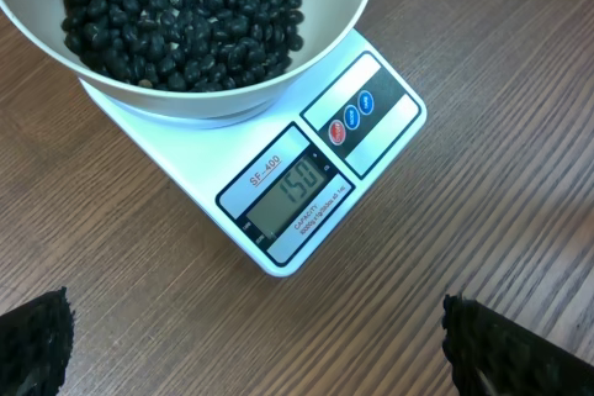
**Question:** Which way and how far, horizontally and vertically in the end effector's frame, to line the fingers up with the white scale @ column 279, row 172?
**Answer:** 0.3 inches right; 1.2 inches down

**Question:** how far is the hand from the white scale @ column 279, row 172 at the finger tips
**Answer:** 5.7 inches

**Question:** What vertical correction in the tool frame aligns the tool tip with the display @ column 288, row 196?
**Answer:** 1.7 inches down

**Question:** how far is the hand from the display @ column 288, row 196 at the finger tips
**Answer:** 5.6 inches

